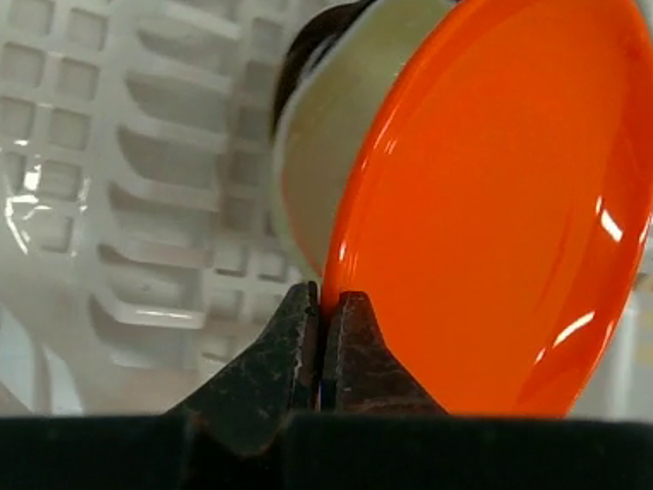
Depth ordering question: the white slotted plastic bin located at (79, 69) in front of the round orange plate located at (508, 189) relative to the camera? No.
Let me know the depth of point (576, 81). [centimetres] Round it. 19cm.
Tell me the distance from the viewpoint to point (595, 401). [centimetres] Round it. 30cm.
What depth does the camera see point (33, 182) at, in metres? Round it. 0.28m.
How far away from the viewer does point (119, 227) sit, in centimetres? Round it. 30cm.
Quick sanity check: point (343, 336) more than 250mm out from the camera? No.
